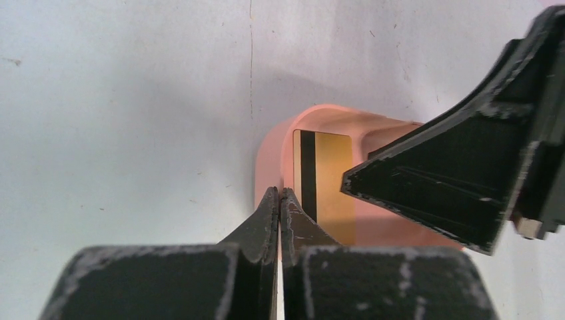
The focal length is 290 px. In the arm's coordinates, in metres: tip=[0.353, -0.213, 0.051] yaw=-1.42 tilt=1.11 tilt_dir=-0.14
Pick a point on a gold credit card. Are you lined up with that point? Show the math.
Gold credit card: pixel (322, 153)
Going straight down, the gripper lands at: (248, 197)
Error right in the picture ≈ 0.052 m
Error up in the picture ≈ 0.031 m
Picture right, in the arm's axes = (cos(yaw), sin(yaw)) = (cos(-1.42), sin(-1.42)) = (0.150, -0.989)
Picture up, in the arm's axes = (-sin(yaw), cos(yaw)) = (0.989, 0.150)
Move = error right × picture right + error up × picture up = 0.052 × (0.150, -0.989) + 0.031 × (0.989, 0.150) = (0.038, -0.047) m
New position = tip + move = (0.353, -0.213) + (0.038, -0.047) = (0.391, -0.260) m
Length of the move = √(0.038² + (-0.047)²) = 0.060 m
Lined up (within 0.02 m)? 0.060 ≥ 0.02, so no
